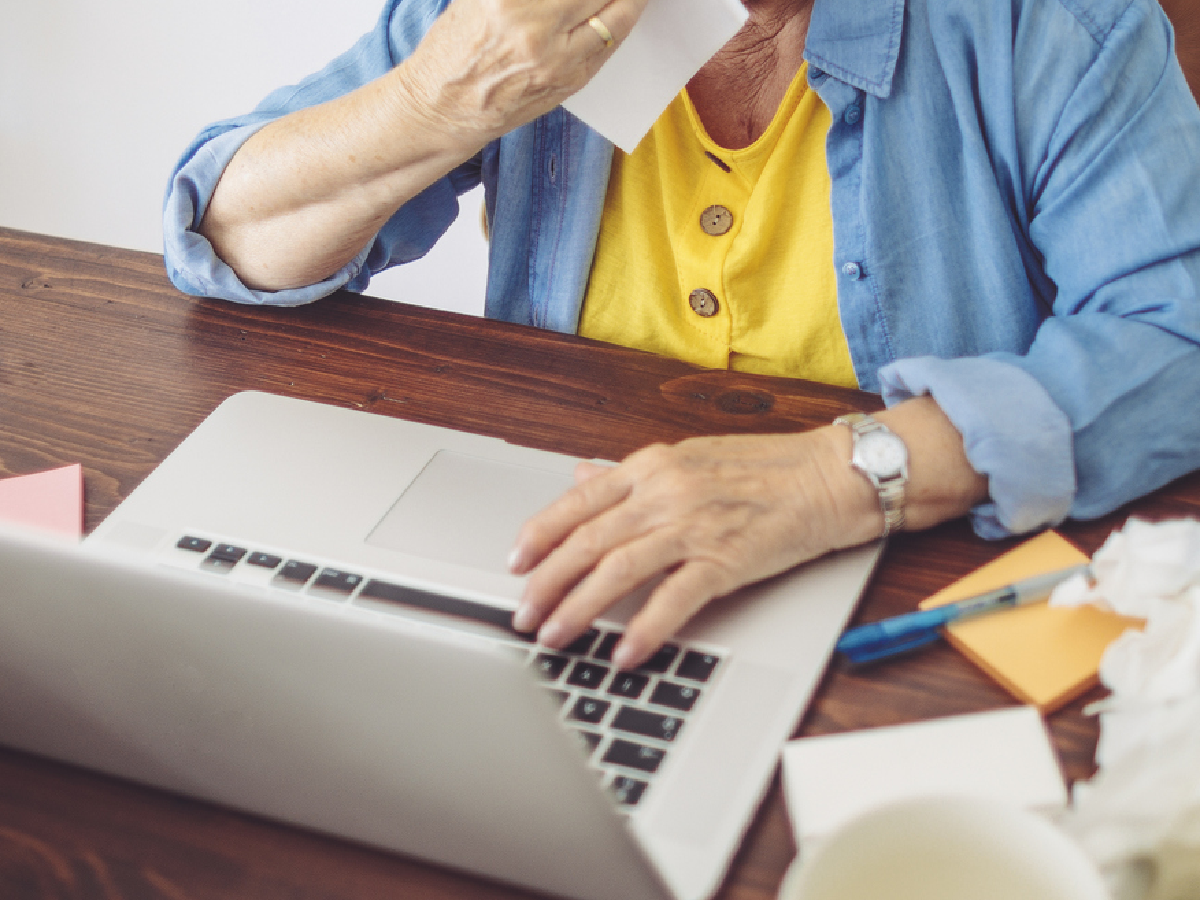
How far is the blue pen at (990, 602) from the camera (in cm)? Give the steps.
Opposite edges: (836, 644), (1081, 575)
Actual size parallel to the image plane ~ 12.5 cm
Apparent size = sqrt((1081 - 836)**2 + (644 - 575)**2) = 255 px
Focal length ~ 1890 px
Depth = focal length * actual size / apparent size = 1890 * 12.5 / 255 = 92.6 cm
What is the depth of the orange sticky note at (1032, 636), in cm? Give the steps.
Opposite edges: (989, 561), (1095, 685)
Actual size parallel to the image plane ~ 7.9 cm
Apparent size = sqrt((1095 - 989)**2 + (685 - 561)**2) = 163 px
Depth = focal length * actual size / apparent size = 1890 * 7.9 / 163 = 91.6 cm
